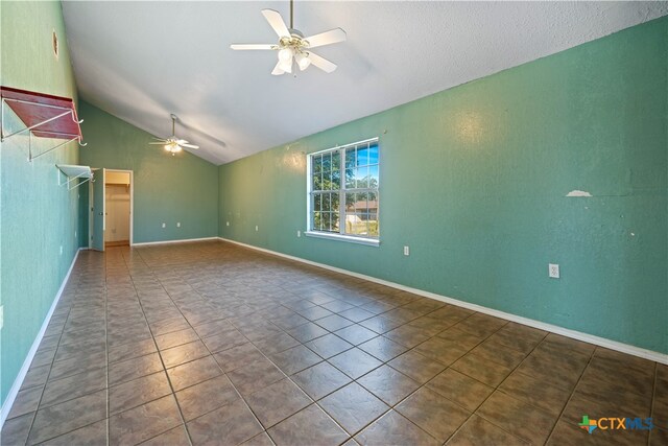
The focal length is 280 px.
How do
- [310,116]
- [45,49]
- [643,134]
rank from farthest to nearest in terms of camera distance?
[310,116], [45,49], [643,134]

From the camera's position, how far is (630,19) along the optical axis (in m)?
2.07

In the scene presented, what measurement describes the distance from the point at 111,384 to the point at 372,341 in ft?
5.89

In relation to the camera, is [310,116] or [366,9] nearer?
[366,9]

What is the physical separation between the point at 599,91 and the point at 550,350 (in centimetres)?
208

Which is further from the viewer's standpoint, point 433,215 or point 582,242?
point 433,215

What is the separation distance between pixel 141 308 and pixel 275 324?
1.58m

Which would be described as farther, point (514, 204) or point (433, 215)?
point (433, 215)

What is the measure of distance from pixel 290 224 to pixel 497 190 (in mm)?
3890

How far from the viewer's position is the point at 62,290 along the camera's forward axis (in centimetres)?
362

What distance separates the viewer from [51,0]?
110 inches

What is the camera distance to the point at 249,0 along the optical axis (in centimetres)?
271

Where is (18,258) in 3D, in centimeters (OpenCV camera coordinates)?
(-199, 22, 179)

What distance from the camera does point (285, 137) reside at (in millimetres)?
5539

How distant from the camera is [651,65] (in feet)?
6.73

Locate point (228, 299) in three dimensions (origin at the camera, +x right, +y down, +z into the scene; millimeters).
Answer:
(-1258, 905, 3359)

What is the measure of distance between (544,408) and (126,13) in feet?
17.1

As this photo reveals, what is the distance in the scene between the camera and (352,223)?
15.0ft

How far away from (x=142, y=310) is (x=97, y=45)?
153 inches

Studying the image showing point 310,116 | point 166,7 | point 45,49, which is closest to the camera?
point 45,49

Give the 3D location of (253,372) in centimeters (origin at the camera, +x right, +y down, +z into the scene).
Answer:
(-54, 100, 189)

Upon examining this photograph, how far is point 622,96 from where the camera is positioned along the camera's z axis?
2.16 meters

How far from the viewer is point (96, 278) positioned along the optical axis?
4.29 meters
